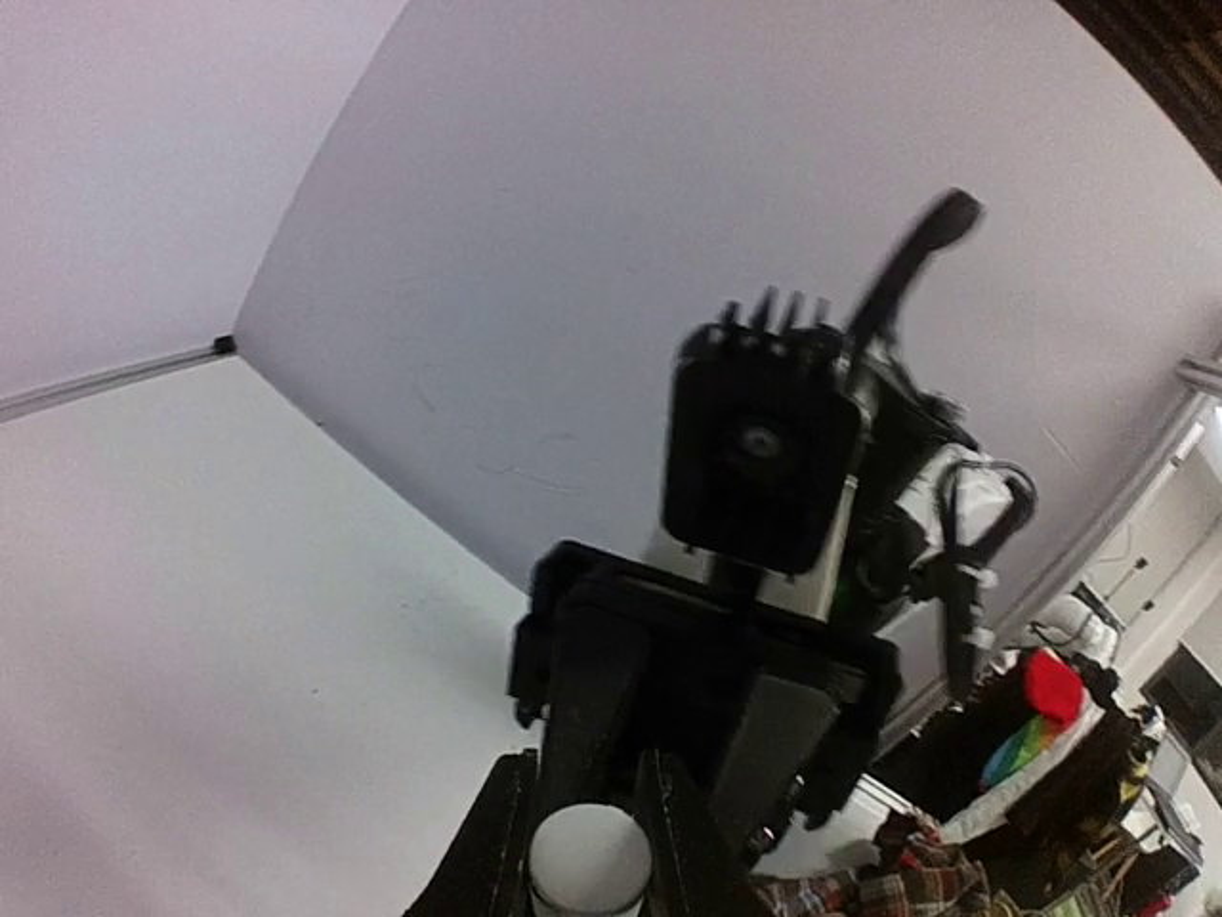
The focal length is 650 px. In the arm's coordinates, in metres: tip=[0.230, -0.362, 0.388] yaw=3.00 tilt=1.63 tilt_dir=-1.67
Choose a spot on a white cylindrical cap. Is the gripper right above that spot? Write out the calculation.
White cylindrical cap: at (592, 860)
Spot straight below the gripper: below the image
Error right in the image ≈ -0.008 m
Error up in the image ≈ -0.025 m, ignoring height (the point only appears above the landing spot because of the viewpoint)
Image right, in the arm's axes = (cos(yaw), sin(yaw)) = (cos(3.00), sin(3.00)) = (-0.990, 0.141)
Image up, in the arm's axes = (-sin(yaw), cos(yaw)) = (-0.141, -0.990)
Move = error right × image right + error up × image up = -0.008 × (-0.990, 0.141) + (-0.025) × (-0.141, -0.990) = (0.011, 0.024) m
New position = tip + move = (0.230, -0.362) + (0.011, 0.024) = (0.241, -0.338) m
Length of the move = √(0.011² + 0.024²) = 0.026 m
Lined up (within 0.02 m)? 0.026 ≥ 0.02, so no
